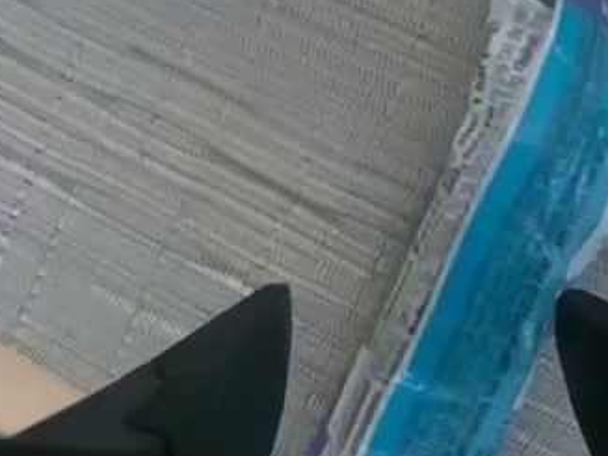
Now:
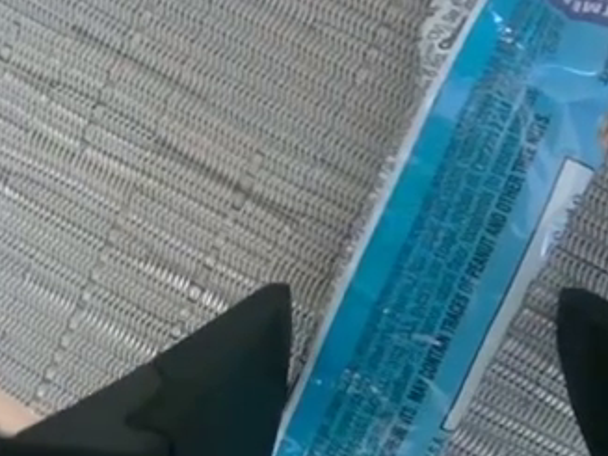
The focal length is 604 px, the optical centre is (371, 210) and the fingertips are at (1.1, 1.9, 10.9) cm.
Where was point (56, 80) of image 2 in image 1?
[116, 97]
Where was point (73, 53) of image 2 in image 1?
[131, 70]
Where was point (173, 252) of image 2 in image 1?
[227, 253]
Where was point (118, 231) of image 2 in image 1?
[174, 235]
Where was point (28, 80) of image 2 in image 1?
[90, 97]
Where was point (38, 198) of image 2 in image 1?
[100, 206]
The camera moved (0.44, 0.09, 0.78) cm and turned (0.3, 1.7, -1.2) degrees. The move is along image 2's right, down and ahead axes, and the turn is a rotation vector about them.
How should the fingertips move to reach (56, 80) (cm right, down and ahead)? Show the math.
In image 1: (116, 97)
Lens distortion: small
Without the rotation = (116, 97) rotated by (-0.3, -1.7, 1.2) degrees = (97, 93)
Parallax in x = 97 - 56 = 41 px
Pixels from centre = 97 - 371 = -274 px
Depth = (focal length · move right - pixels from centre · move ahead) / parallax = (604 · 0.44 - (-274) · 0.78) / 41 = (265.76 - (-213.72)) / 41 = 479.48 / 41 = 11.7 cm
Right of the camera = (x - centre x) · depth / focal length = (56 - 371) · 11.7 / 604 = -6.1 cm
Down from the camera = (y - centre y) · depth / focal length = (80 - 210) · 11.7 / 604 = -2.5 cm
Offset = (right, down, depth) - fingertips = (-6.1, -2.5, 11.7) - (1.1, 1.9, 10.9) = (-7.2, -4.4, 0.8) cm
Would the fingertips close on that exact spot? no
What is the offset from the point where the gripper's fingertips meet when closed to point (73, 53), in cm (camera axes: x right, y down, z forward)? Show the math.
In image 1: (131, 70)
Lens distortion: small
Without the rotation = (131, 70) rotated by (-0.3, -1.7, 1.2) degrees = (113, 66)
Parallax in x = 113 - 73 = 40 px
Pixels from centre = 113 - 371 = -258 px
Depth = (focal length · move right - pixels from centre · move ahead) / parallax = (604 · 0.44 - (-258) · 0.78) / 40 = (265.76 - (-201.24)) / 40 = 467 / 40 = 11.7 cm
Right of the camera = (x - centre x) · depth / focal length = (73 - 371) · 11.7 / 604 = -5.8 cm
Down from the camera = (y - centre y) · depth / focal length = (53 - 210) · 11.7 / 604 = -3.0 cm
Offset = (right, down, depth) - fingertips = (-5.8, -3.0, 11.7) - (1.1, 1.9, 10.9) = (-6.9, -4.9, 0.8) cm
Would the fingertips close on that exact spot? no
